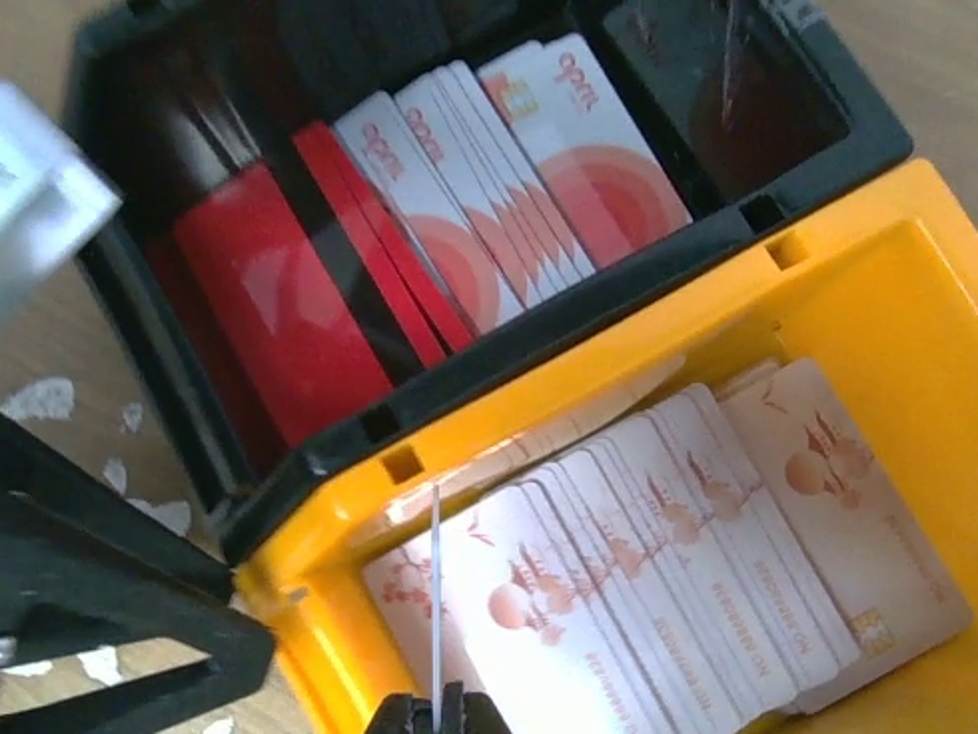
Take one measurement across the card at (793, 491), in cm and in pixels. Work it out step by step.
True size ≈ 8.5 cm
Opposite edges: (739, 394), (891, 668)
Apparent size = √((891 - 739)² + (668 - 394)²) = 313 px
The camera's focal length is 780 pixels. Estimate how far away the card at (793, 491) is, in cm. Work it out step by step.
Depth = focal length · true size / apparent size = 780 · 8.5 / 313 = 21.2 cm
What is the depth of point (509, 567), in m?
0.210
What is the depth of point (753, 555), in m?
0.210
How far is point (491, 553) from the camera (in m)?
0.210
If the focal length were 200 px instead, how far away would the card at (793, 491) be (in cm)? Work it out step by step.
Depth = focal length · true size / apparent size = 200 · 8.5 / 313 = 5.4 cm
